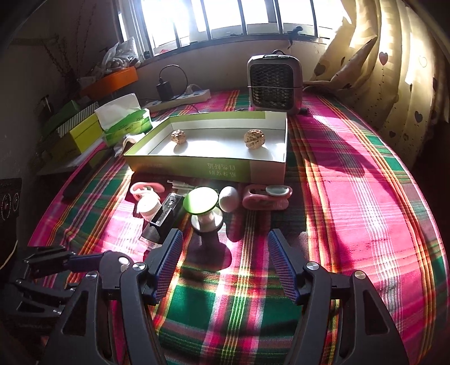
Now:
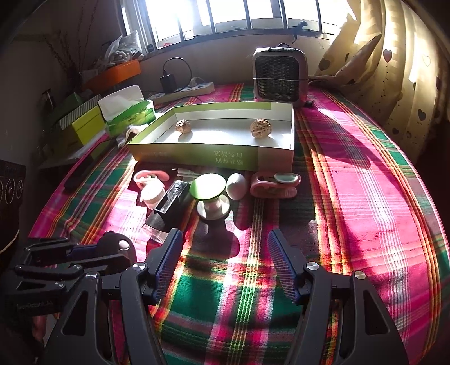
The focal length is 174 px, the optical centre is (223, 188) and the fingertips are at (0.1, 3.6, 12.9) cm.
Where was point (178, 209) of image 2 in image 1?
[173, 222]
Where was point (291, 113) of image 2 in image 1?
[285, 122]
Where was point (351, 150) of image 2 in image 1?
[345, 158]
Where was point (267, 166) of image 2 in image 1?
[259, 178]
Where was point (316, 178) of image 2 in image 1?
[308, 189]
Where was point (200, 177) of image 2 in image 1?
[193, 191]
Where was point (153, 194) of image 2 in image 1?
[149, 206]
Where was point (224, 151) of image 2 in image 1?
[217, 164]
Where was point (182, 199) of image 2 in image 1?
[176, 212]
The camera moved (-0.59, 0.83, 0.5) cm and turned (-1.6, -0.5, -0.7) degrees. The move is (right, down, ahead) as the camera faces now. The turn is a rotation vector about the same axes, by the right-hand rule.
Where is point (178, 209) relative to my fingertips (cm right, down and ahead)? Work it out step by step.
Match in image 1: (173, 222)
Lens distortion: small
With the camera's turn undone = (173, 222) rotated by (1.6, 0.5, 0.7) degrees = (175, 216)
Parallax in y = 216 − 209 = 7 px, too small to triangulate
Depth ≈ 16.1 cm
Right of the camera = (x − centre x) × depth ÷ focal length = (178 − 223) × 16.1 ÷ 174 = -4.2 cm
Down from the camera = (y − centre y) × depth ÷ focal length = (209 − 188) × 16.1 ÷ 174 = 1.9 cm
From the fingertips = (right, down, depth) − fingertips = (-4.2, 1.9, 16.1) − (0.1, 3.6, 12.9) = (-4.3, -1.7, 3.2) cm
Between the fingers? no
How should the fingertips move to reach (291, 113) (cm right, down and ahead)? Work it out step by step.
Match in image 1: (285, 122)
Lens distortion: too large to triangulate
Depth ≈ 25.9 cm
Right of the camera ≈ 11.5 cm
Down from the camera ≈ -12.9 cm
From the fingertips = (right, down, depth) − fingertips = (11.5, -12.9, 25.9) − (0.1, 3.6, 12.9) = (11.4, -16.5, 13.0) cm
Between the fingers? no
